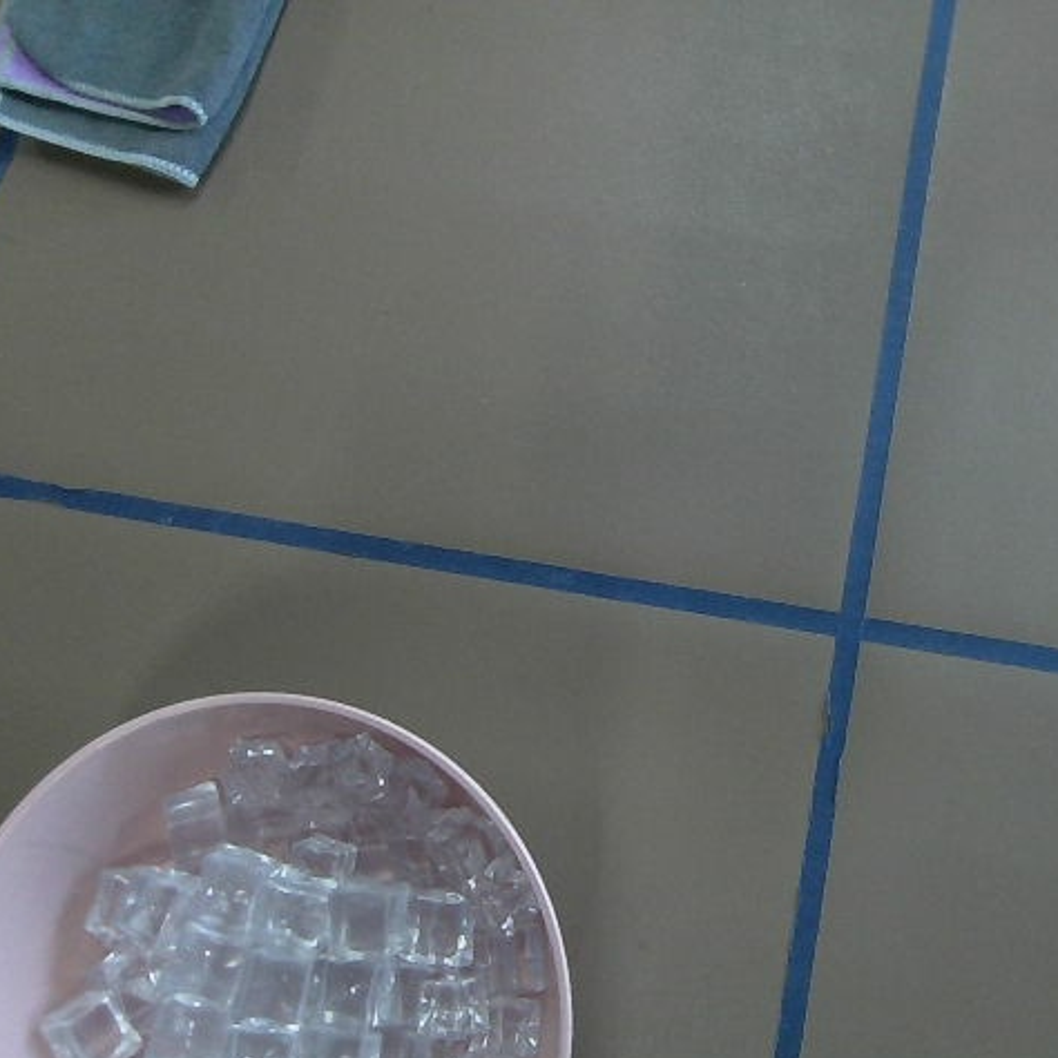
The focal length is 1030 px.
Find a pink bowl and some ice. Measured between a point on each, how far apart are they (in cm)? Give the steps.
Pink bowl: at (18, 949), depth ~ 35.1 cm
Ice: at (188, 1039), depth ~ 35.1 cm
Difference across the image ~ 6.6 cm
Depth difference = 35.1 - 35.1 = 0.0 cm
Total distance = sqrt(difference across the image**2 + depth difference**2) = sqrt(6.6**2 + 0.0**2) = 6.6 cm
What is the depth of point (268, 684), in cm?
42.9
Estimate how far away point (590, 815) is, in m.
0.42
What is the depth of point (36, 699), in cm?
43.0
